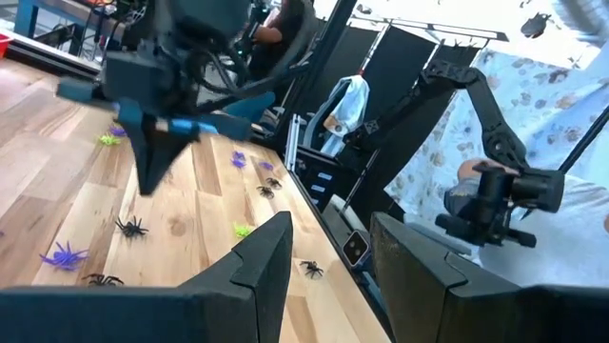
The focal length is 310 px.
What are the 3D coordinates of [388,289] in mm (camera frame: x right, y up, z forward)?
(23, -33, 87)

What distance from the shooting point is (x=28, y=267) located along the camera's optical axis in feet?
0.814

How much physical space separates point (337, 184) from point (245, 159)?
1.225 feet

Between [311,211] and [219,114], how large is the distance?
34.2 centimetres

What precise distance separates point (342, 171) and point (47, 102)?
717 mm

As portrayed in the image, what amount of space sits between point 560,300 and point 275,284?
54 mm

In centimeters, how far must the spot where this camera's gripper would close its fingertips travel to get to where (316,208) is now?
52.1

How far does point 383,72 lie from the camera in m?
2.322

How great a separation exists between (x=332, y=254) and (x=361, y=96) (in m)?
1.768

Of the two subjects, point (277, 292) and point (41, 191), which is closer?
point (277, 292)

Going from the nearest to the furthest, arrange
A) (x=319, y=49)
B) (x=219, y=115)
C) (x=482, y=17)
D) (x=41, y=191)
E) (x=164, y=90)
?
(x=164, y=90), (x=219, y=115), (x=41, y=191), (x=319, y=49), (x=482, y=17)

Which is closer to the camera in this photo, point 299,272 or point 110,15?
point 299,272

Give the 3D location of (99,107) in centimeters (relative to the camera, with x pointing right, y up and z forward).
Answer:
(-21.0, 6.8, 31.0)

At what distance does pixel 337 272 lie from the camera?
1.490 ft

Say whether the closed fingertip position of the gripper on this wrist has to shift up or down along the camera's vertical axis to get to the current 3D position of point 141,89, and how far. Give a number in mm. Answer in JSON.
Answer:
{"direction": "up", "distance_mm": 87}

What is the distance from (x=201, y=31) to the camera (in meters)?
0.248

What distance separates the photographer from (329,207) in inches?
38.44

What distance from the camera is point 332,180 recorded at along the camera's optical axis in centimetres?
95.5

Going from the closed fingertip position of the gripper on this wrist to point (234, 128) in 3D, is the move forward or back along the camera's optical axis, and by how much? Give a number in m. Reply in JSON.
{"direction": "forward", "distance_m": 0.188}

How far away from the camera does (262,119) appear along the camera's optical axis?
0.864 metres

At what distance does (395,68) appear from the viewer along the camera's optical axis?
2281mm

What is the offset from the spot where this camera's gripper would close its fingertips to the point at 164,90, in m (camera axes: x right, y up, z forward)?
(-0.126, 0.088, 0.141)

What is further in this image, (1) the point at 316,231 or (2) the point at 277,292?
(1) the point at 316,231

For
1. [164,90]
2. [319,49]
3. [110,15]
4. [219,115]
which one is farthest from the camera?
[110,15]

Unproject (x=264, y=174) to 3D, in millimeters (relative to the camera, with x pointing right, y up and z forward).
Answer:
(-89, -1, 647)

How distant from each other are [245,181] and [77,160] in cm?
26.1

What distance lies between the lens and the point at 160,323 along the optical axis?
1.39 inches
